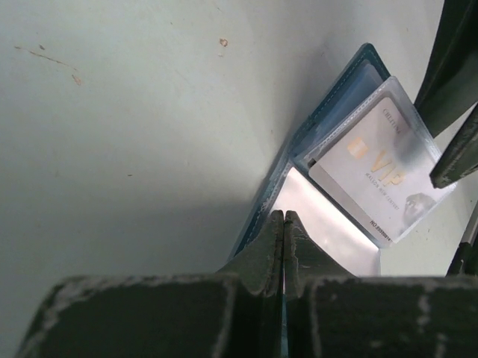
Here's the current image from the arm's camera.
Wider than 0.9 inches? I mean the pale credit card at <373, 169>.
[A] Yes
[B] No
[A] Yes
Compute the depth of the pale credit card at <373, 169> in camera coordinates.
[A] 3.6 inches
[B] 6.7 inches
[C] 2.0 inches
[B] 6.7 inches
